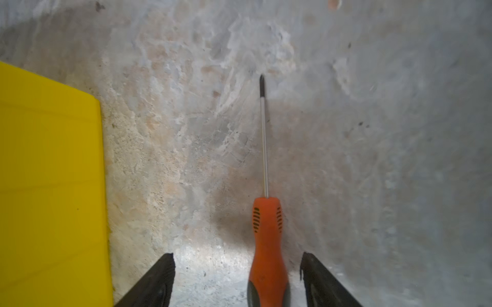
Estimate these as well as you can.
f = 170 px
sideways offset of the screwdriver from fingertips = right 1.7 centimeters
Image-frame vertical shift to point the gripper at the screwdriver = down
